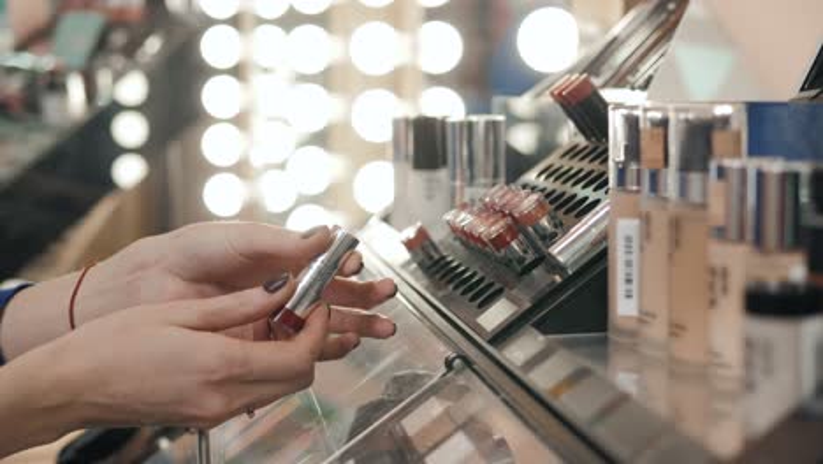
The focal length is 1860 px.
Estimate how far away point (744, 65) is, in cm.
113.3
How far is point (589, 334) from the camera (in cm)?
97.3
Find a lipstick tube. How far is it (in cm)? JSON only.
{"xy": [312, 285], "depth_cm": 101.6}
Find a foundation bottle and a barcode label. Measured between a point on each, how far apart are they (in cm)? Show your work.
Foundation bottle: at (690, 236), depth: about 84.9 cm
Barcode label: at (628, 266), depth: about 91.2 cm
Offset across the image: about 2.5 cm
Depth offset = 91.2 - 84.9 = 6.3 cm
Total distance = sqrt(offset across the image^2 + depth offset^2) = sqrt(2.5^2 + 6.3^2) = 6.8 cm
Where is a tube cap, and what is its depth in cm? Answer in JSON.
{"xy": [428, 143], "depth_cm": 129.0}
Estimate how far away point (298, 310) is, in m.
1.014
